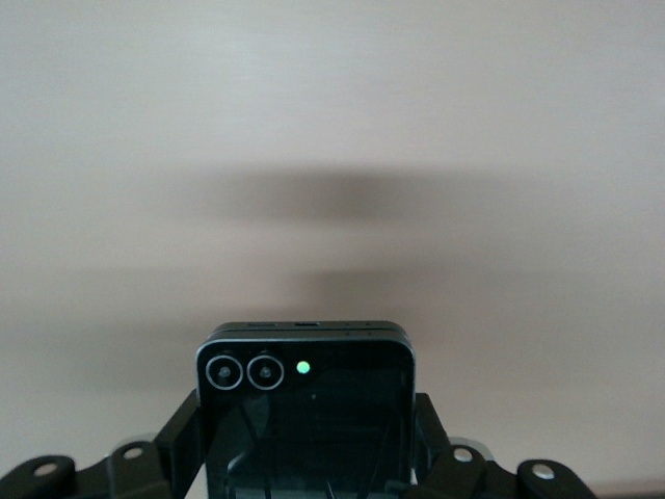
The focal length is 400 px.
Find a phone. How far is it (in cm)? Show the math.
Position in the image: (306, 402)
Edges: (201, 410), (414, 410)
Apparent size = 414 - 201 = 213 px
Real size ≈ 6.9 cm
Distance from the camera = focal length · real size / apparent size = 400 · 6.9 / 213 = 13.0 cm
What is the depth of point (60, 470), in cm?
10.3
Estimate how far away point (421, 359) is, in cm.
28.4
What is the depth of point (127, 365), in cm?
27.5
